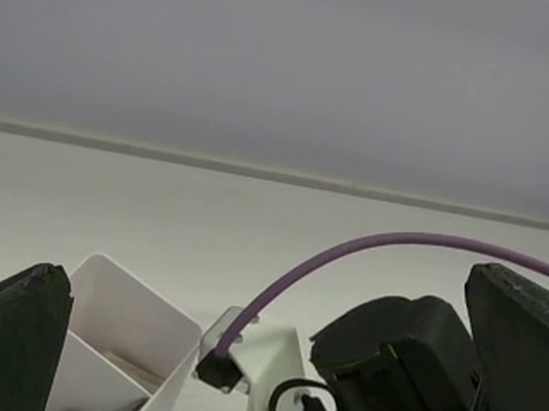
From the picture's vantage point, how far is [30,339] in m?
0.131

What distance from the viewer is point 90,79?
73.9 centimetres

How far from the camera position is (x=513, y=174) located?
907 millimetres

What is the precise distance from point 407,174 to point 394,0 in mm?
245

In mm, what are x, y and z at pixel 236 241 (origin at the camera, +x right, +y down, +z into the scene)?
(-39, 37, 696)

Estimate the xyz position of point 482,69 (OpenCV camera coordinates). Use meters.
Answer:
(0.248, -0.162, 0.793)

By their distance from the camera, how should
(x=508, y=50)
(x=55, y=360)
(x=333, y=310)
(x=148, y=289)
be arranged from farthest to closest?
(x=508, y=50) → (x=333, y=310) → (x=148, y=289) → (x=55, y=360)

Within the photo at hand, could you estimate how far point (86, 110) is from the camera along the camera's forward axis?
0.764 meters

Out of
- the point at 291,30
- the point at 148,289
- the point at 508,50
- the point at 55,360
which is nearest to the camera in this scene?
the point at 55,360

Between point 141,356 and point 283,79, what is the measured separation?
40.8 cm

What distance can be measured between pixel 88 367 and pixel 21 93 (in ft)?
1.396

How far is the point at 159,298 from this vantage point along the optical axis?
431 mm

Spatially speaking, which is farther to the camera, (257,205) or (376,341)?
(257,205)

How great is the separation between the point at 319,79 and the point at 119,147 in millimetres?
241

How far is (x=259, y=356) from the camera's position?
361 mm

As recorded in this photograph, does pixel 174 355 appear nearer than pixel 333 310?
Yes

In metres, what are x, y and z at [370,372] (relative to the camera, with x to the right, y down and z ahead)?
(0.044, 0.076, 0.305)

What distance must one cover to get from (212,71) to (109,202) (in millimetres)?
189

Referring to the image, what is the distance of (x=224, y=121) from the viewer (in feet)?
2.608

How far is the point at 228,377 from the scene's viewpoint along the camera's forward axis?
1.196 ft

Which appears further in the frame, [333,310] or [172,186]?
[172,186]

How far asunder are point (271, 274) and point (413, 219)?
245mm

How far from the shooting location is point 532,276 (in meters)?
0.826
